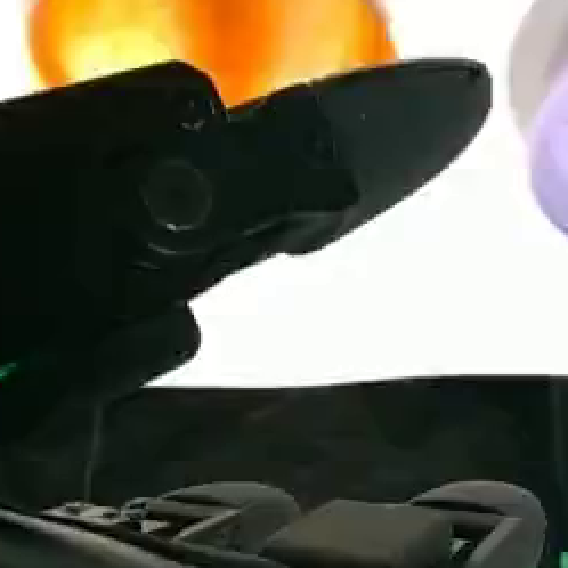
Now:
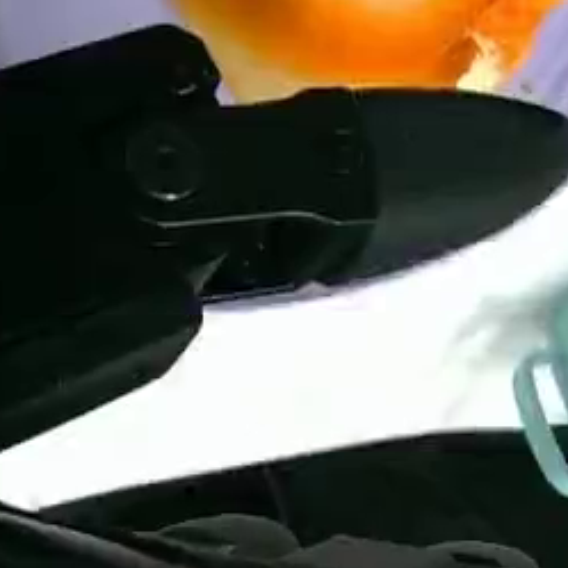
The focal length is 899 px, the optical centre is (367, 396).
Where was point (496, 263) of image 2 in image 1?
out of view
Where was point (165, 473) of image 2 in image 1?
[519, 368]
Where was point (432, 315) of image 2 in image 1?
out of view
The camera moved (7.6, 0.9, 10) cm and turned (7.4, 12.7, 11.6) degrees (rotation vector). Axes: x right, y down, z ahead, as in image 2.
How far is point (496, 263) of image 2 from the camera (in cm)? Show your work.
Same point in image 1: out of view, so can't triangulate
Depth: about 35.9 cm
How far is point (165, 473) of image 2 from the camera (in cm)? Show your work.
Same point in image 1: (519, 368)
Lens distortion: small
Corrected for the turn = (519, 368) rotated by (-7.4, -12.7, -11.6) degrees = (323, 474)
Parallax in x = 323 - 165 = 158 px
Pixels from centre = 323 - 367 = -44 px
Depth = (focal length * move right - pixels from centre * move ahead) / parallax = (899 * 7.6 - (-44) * 10) / 158 = (6832.4 - (-440)) / 158 = 7272.4 / 158 = 46.0 cm
